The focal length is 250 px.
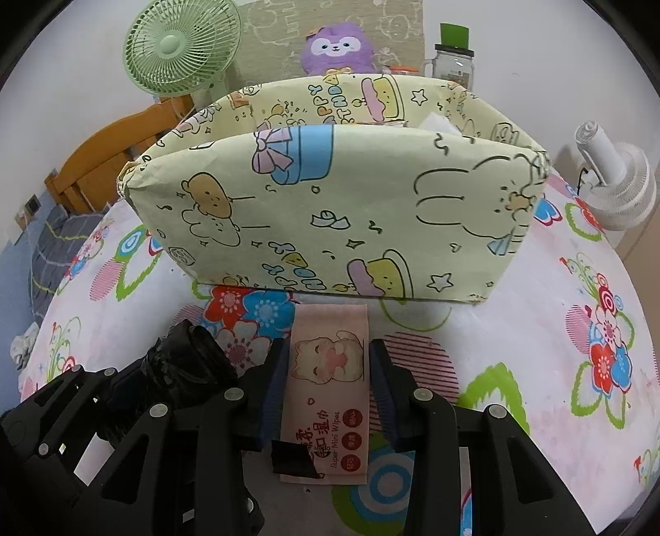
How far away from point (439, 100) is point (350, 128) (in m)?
0.160

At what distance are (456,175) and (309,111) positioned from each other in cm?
16.8

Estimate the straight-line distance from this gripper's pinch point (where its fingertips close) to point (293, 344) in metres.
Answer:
0.020

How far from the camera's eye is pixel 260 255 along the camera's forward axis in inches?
4.83

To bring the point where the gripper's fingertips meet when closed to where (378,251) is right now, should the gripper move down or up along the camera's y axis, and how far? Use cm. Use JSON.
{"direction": "up", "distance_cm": 5.0}

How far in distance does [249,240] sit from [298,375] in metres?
0.068

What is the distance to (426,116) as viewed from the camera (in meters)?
0.168

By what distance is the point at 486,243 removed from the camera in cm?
9.4

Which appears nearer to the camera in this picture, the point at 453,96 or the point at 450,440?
the point at 450,440

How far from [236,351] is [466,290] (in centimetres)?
13.3

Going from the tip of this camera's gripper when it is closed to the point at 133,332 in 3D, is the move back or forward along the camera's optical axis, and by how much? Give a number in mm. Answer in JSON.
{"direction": "forward", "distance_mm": 22}

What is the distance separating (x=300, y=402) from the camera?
0.354 feet

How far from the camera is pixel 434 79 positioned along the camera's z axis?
0.144 meters

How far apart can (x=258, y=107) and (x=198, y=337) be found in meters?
0.201

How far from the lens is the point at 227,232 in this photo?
0.112 metres

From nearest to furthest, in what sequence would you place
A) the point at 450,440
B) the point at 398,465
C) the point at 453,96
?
the point at 450,440
the point at 398,465
the point at 453,96

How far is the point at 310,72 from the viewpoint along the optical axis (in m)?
0.348

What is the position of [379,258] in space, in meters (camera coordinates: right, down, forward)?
(0.023, -0.011, 0.113)

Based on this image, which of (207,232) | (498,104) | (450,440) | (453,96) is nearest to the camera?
(450,440)

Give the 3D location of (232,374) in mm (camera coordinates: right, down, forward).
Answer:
(-45, 43, 107)

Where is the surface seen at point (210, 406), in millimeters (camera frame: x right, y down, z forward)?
(-38, 40, 68)

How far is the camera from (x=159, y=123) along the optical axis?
468 millimetres

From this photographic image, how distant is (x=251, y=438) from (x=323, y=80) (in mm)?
236

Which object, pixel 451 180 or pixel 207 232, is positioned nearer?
pixel 451 180

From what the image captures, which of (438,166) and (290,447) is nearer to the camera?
(438,166)

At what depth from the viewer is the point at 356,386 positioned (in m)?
0.110

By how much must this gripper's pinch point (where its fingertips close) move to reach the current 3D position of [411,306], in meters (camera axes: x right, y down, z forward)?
(0.047, -0.023, 0.013)
